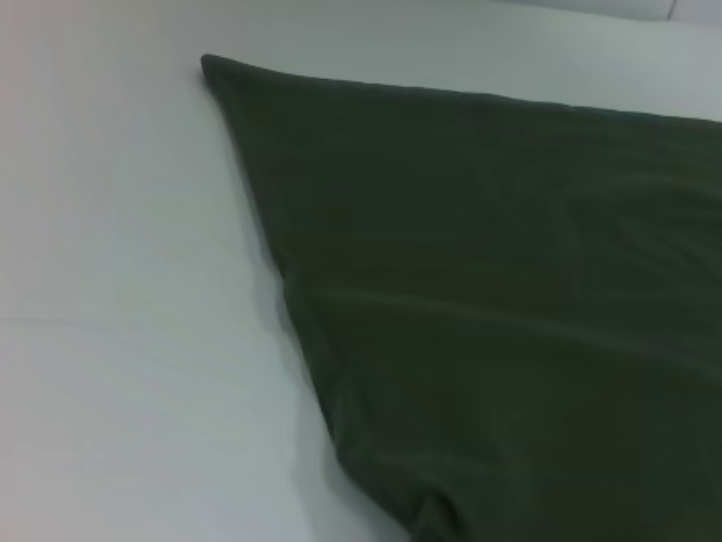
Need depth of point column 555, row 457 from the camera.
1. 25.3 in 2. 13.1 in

2

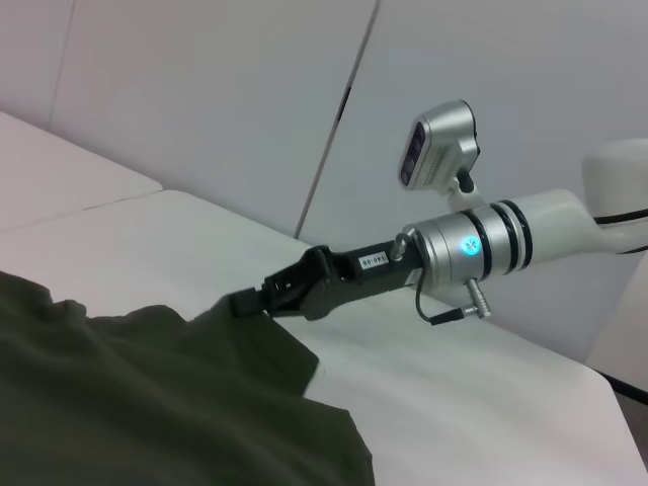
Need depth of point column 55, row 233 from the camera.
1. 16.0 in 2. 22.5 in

2

